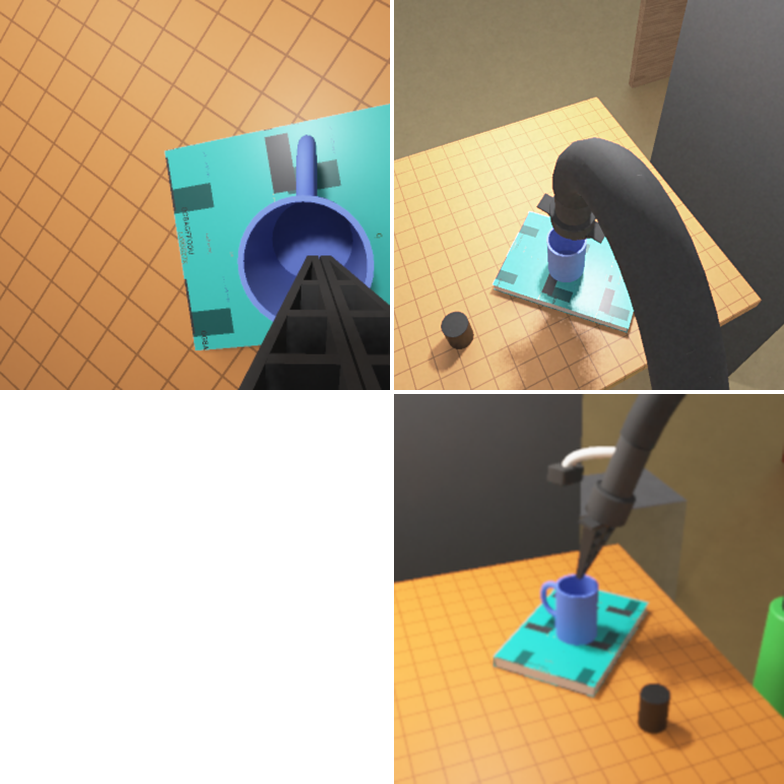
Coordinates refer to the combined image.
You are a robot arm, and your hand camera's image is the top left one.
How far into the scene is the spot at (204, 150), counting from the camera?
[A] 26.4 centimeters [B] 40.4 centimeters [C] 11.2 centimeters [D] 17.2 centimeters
[A]

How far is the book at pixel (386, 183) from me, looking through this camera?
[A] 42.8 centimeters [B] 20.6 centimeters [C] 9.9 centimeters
[B]

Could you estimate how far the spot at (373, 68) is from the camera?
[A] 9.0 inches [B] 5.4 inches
[A]

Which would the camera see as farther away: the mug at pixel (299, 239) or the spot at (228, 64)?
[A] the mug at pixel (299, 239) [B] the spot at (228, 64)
[B]

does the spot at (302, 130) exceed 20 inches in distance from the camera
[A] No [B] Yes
[A]

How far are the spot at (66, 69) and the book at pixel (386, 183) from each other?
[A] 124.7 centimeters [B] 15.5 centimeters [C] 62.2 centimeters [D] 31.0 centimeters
[D]

